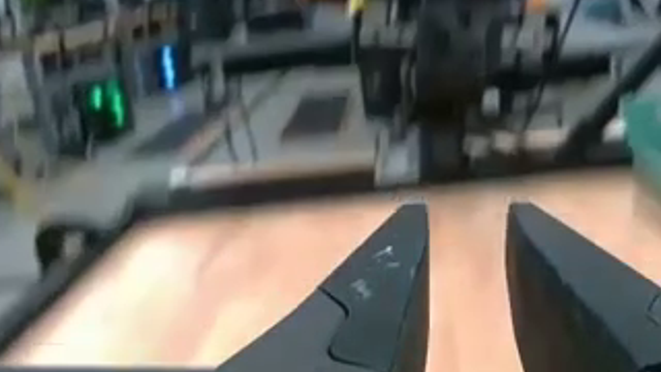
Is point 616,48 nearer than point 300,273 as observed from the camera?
No

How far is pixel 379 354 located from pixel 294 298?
51.0 cm

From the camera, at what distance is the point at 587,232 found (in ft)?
1.912

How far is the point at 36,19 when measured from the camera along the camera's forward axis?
4.716 m

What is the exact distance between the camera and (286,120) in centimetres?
426.2

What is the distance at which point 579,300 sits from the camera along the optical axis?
0.071 meters

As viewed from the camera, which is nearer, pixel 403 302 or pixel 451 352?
pixel 403 302

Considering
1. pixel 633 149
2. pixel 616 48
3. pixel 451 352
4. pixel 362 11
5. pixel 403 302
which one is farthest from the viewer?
pixel 616 48

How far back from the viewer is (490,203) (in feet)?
2.247

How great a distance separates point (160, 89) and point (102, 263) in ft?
16.790

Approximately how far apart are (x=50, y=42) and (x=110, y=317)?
4.681 metres

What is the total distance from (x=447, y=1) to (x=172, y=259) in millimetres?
365

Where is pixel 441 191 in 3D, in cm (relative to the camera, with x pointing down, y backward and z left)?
(0.5, -74.1, -12.5)

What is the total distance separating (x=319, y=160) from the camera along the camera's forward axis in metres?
0.886

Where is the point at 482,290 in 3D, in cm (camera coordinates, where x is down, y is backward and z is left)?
(8.1, -52.2, -12.0)

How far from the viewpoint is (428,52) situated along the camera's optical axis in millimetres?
577

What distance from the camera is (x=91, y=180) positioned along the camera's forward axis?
13.285ft

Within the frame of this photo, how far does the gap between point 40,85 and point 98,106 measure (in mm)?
467

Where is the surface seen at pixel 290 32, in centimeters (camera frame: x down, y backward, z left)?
(-27.0, -116.7, 6.8)

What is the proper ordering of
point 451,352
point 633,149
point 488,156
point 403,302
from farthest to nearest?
1. point 488,156
2. point 633,149
3. point 451,352
4. point 403,302

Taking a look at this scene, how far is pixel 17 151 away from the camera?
15.118 feet

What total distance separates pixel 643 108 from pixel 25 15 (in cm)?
476.9

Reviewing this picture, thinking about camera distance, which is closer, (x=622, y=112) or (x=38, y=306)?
(x=38, y=306)
